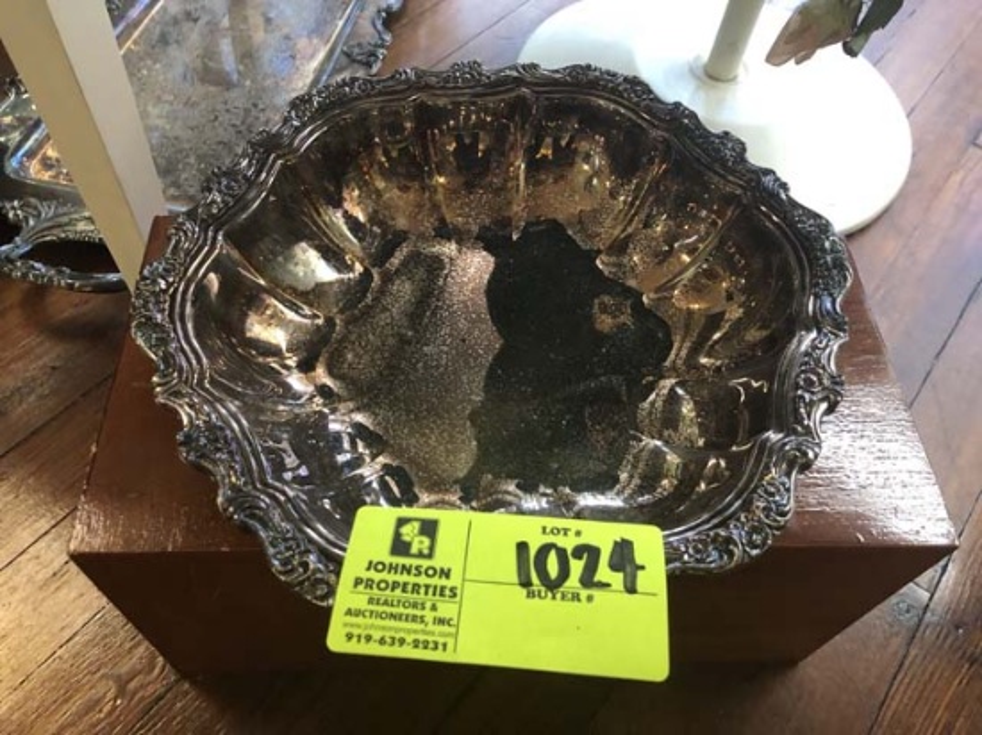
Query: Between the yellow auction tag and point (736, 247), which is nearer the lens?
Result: The yellow auction tag is closer to the camera.
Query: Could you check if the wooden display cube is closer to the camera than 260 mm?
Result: no
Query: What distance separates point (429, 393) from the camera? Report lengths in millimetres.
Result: 499 mm or so.
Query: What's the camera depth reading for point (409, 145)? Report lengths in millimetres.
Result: I'd estimate 534 mm.
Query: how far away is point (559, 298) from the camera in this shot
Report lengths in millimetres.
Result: Approximately 522 mm.
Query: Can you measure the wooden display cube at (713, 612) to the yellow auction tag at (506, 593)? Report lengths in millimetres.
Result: Looks like 161 mm.
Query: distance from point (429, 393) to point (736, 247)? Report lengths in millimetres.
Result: It comes to 129 mm.
